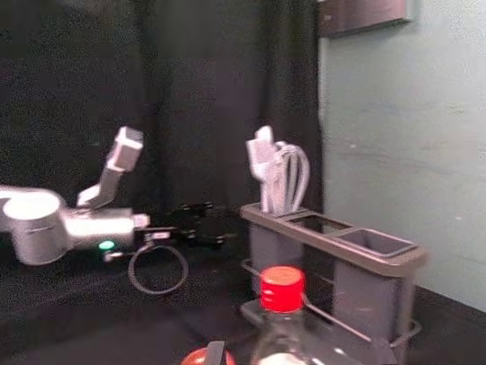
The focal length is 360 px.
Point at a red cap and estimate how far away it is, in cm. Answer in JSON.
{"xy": [283, 282], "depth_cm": 24.6}
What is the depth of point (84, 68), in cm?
78.3
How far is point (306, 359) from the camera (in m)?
0.263
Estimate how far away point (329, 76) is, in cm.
103.8
